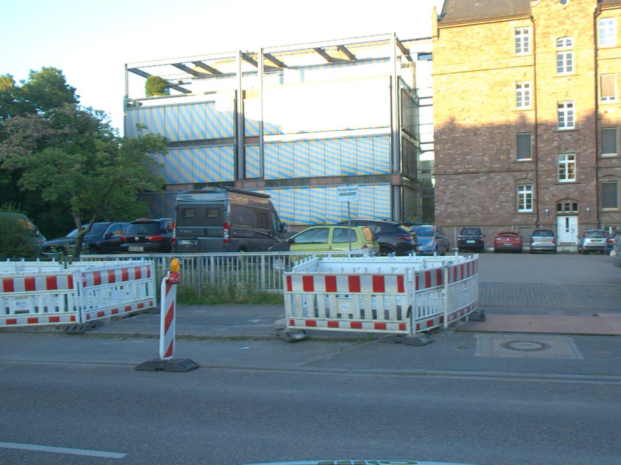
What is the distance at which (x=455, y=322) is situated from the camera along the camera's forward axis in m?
11.8

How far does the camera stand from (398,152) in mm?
51236

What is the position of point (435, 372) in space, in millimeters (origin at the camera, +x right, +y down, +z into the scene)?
(1573, 1684, 7825)

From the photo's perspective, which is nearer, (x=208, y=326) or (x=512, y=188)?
(x=208, y=326)

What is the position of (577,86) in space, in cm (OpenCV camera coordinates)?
(1984, -1034, 4580)

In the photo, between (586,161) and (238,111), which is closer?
(586,161)

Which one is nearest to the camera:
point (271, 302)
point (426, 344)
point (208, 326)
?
point (426, 344)

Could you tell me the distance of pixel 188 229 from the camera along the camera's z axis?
65.2ft

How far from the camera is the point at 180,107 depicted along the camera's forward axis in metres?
57.6

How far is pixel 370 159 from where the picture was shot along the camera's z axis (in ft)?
169

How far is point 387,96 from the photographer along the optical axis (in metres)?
51.0

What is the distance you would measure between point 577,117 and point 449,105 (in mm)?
9685

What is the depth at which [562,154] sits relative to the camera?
46368 millimetres

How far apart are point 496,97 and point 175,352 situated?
44468 millimetres

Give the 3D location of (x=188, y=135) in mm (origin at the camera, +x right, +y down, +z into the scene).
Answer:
(-11018, -8365, 57248)

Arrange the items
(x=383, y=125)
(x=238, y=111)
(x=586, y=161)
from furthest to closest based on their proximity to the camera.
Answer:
(x=238, y=111) → (x=383, y=125) → (x=586, y=161)

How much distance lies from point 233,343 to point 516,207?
41.4 metres

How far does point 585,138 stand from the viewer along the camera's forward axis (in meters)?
45.6

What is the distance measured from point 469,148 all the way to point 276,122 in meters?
16.5

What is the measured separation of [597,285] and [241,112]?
44.3 m

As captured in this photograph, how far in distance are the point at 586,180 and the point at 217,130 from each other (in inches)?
1218

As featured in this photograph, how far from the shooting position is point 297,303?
10.3 metres

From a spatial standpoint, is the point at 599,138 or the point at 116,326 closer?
the point at 116,326
